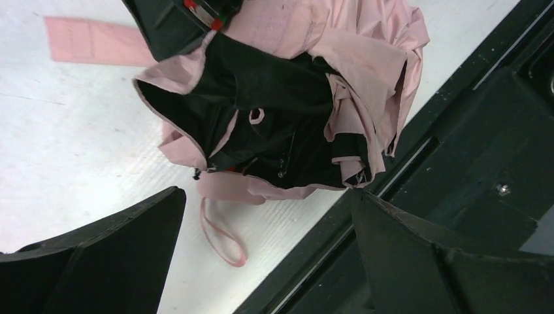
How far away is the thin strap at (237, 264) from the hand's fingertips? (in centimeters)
I'd put it at 12.2 cm.

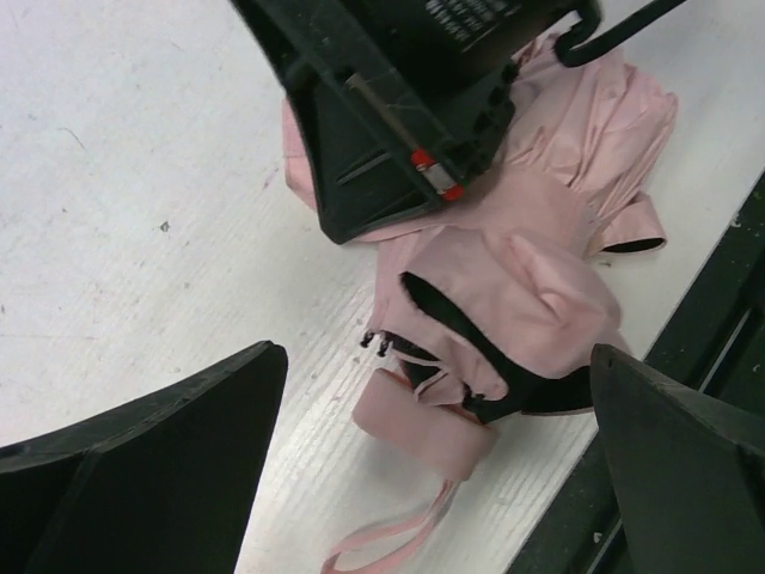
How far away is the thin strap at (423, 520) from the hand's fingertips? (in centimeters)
I'd put it at 11.4 cm.

